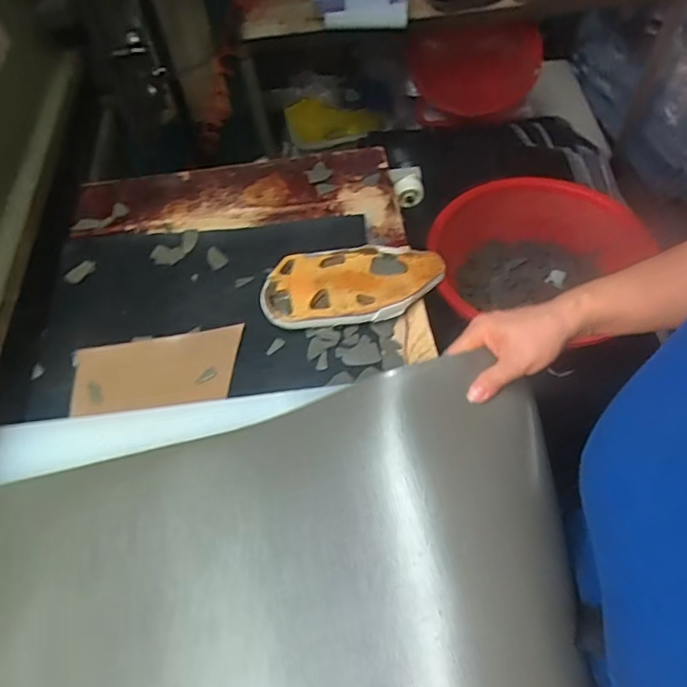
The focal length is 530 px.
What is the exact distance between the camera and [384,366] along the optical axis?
23.36 inches

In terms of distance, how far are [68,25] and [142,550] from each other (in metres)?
0.734

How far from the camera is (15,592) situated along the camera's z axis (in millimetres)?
447

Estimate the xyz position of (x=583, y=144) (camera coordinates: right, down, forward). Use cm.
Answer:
(60.4, -50.0, 132.6)

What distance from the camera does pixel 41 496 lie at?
488 mm

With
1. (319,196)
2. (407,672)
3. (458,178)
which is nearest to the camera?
(407,672)

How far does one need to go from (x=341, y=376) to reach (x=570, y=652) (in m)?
0.320

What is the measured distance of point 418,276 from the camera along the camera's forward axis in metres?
0.618

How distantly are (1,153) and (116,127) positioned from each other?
0.440m

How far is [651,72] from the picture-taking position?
157.5cm

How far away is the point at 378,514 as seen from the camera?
0.431m

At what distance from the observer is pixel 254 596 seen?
42.6 centimetres

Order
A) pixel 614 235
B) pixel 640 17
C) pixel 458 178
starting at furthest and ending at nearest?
1. pixel 640 17
2. pixel 458 178
3. pixel 614 235

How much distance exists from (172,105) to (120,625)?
4.016 feet

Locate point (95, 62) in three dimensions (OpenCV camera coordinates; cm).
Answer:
(-38.9, -44.0, 82.6)

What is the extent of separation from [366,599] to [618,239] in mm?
858

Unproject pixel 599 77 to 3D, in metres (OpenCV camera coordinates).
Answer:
(0.911, -0.948, 1.878)

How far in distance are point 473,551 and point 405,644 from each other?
3.34 inches

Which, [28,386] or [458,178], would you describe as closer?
[28,386]

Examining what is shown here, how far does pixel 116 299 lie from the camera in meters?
0.660

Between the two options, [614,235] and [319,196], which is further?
[614,235]

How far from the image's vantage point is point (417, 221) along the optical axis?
1240 mm

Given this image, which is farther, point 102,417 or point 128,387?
point 128,387
